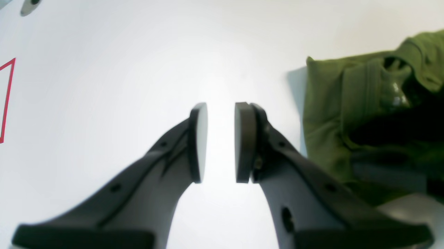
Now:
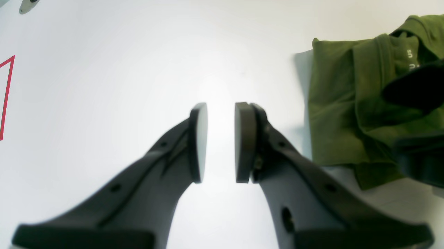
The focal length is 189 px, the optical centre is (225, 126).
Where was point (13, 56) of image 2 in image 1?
[14, 59]
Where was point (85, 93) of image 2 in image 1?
[85, 94]
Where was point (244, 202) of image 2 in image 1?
[244, 202]
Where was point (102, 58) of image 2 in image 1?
[102, 59]
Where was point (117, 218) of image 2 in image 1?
on the gripper
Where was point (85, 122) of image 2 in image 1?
[85, 123]
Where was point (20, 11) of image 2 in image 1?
[21, 14]
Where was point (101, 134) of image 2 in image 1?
[101, 135]
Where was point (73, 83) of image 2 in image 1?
[73, 84]
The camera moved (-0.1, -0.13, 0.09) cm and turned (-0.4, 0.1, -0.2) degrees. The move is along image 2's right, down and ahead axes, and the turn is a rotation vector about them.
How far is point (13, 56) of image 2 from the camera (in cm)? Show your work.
Same point in image 1: (14, 59)
Lens distortion: too large to triangulate
Estimated depth ≈ 35.6 cm
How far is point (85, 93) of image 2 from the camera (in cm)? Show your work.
Same point in image 1: (85, 94)
Lens distortion: small
Corrected for the turn = (85, 94) rotated by (0.4, -0.1, 0.2) degrees = (84, 92)
Shift in x = 84 - 85 = -1 px, too small to triangulate
Estimated depth ≈ 29.5 cm
